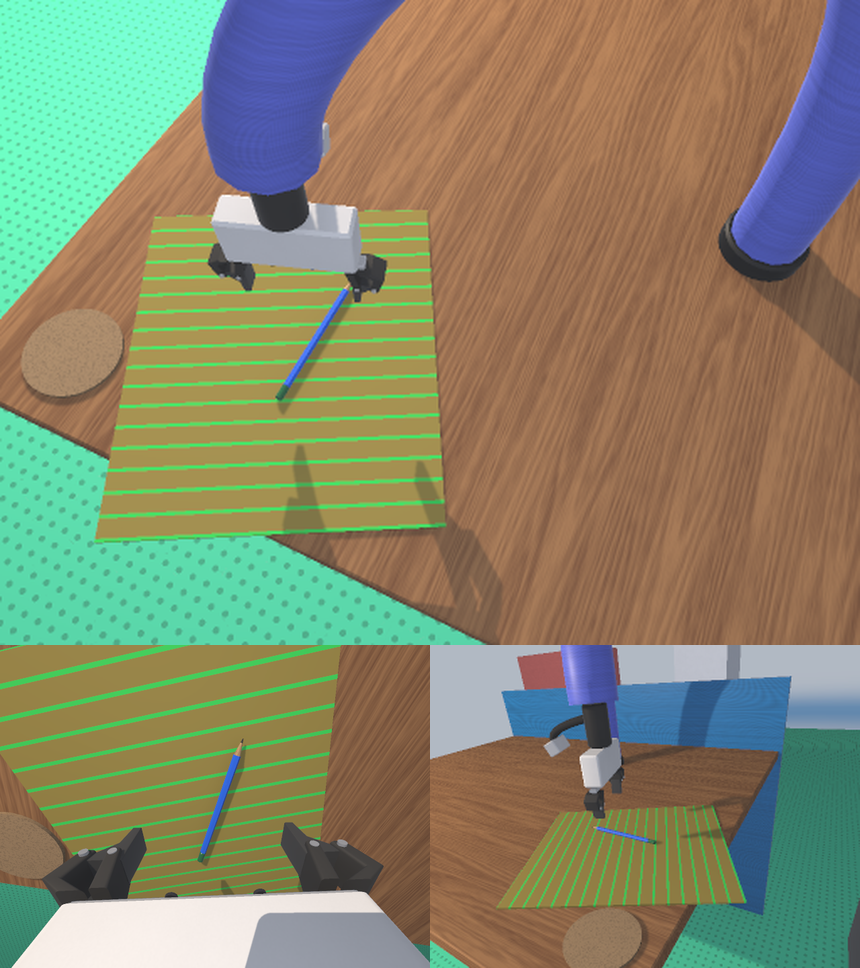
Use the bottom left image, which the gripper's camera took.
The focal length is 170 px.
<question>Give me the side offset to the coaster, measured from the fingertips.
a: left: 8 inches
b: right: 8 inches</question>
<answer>a</answer>
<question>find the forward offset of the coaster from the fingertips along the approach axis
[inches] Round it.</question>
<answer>3 inches</answer>
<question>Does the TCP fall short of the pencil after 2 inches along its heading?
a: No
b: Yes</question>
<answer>b</answer>
